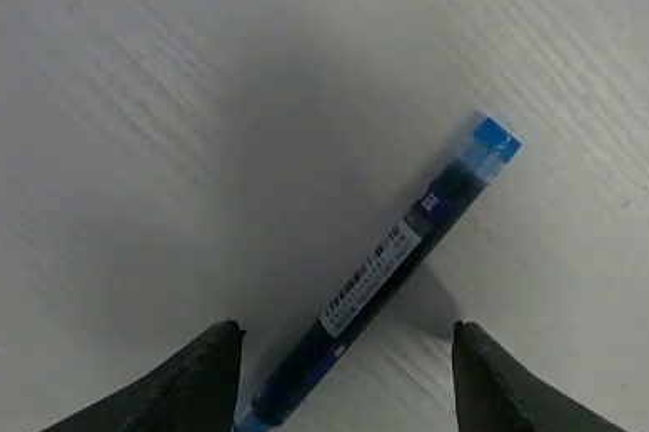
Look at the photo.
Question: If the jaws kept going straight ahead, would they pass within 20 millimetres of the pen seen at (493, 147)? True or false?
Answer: false

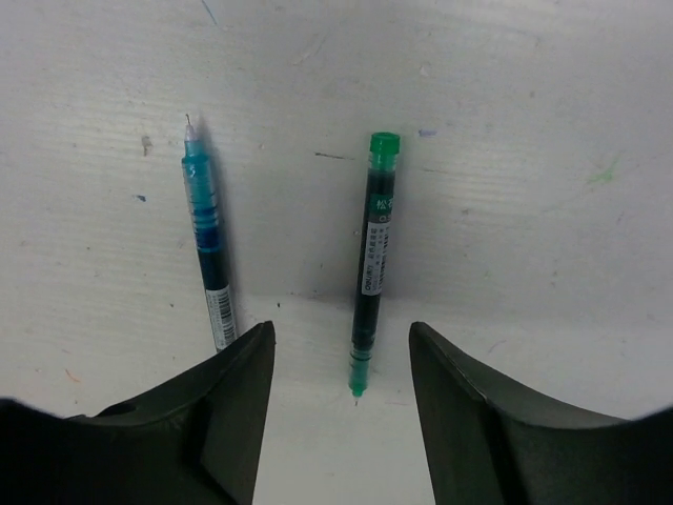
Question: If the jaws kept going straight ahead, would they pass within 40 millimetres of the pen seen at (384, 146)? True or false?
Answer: false

